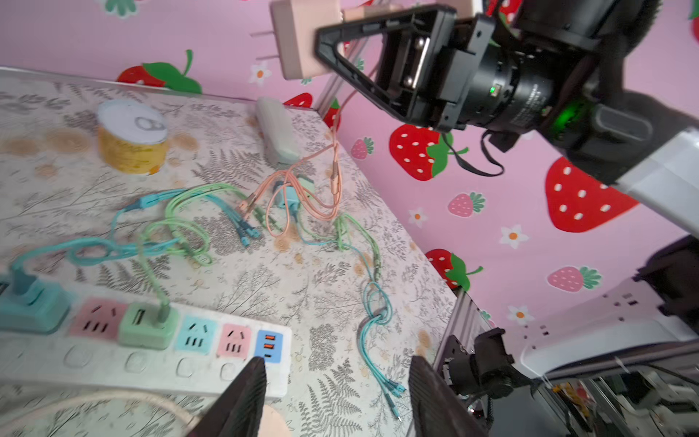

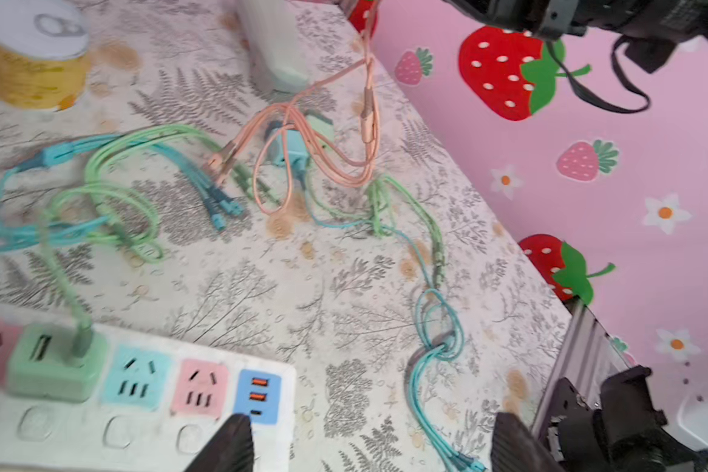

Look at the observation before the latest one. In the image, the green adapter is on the left.
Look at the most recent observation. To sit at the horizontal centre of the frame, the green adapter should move right.
